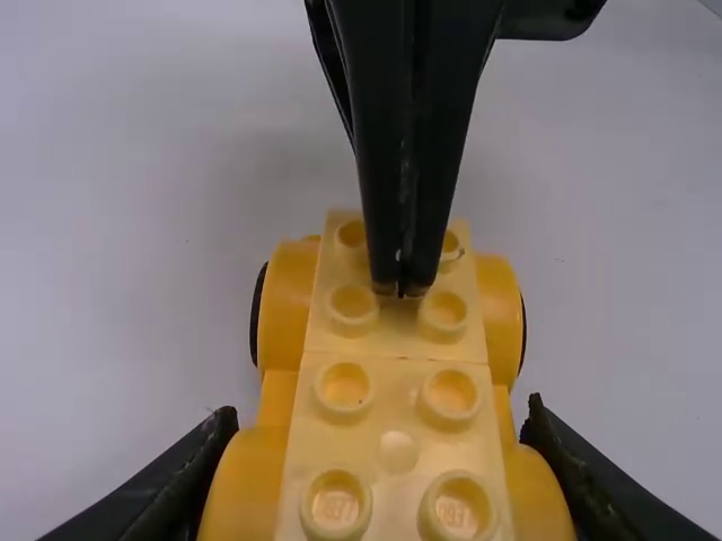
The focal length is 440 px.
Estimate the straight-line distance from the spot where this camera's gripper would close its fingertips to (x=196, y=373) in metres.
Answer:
0.049

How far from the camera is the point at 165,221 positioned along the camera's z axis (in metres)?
0.145

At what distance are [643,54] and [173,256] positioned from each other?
11.62 inches

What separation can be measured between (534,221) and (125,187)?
146mm

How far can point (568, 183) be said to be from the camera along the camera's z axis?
0.580 feet

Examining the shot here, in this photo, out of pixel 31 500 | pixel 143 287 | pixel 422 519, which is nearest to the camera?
pixel 422 519

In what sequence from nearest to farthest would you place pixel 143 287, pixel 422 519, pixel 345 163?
pixel 422 519 < pixel 143 287 < pixel 345 163

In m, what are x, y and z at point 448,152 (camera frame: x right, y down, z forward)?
(0.011, -0.018, 0.065)

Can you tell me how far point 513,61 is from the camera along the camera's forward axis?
0.248 meters

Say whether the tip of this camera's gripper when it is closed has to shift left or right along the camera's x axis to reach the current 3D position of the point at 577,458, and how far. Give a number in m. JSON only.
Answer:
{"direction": "right", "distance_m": 0.033}

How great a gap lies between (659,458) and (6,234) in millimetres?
196

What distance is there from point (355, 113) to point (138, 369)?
88 millimetres

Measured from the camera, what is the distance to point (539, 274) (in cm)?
14.3

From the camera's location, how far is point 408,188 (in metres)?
0.067

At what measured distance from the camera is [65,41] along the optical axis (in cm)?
22.2

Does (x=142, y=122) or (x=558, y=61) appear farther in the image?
(x=558, y=61)

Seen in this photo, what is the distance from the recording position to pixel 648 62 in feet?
0.857

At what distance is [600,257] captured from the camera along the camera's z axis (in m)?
0.150

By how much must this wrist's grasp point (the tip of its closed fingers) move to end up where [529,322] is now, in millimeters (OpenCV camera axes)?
(46, -20, 35)

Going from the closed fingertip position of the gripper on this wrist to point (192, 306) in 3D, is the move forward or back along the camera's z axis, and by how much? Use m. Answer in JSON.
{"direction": "forward", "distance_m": 0.030}

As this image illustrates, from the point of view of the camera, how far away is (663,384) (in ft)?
0.393

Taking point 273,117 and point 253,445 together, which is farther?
point 273,117

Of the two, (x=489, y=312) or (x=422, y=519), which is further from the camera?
(x=489, y=312)

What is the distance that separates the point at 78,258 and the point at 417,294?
11.2cm

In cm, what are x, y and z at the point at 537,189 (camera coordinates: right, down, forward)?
(6.5, -3.3, 17.2)

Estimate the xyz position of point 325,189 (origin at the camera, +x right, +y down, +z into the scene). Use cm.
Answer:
(-1.7, -3.1, 16.2)

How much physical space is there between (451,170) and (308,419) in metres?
0.043
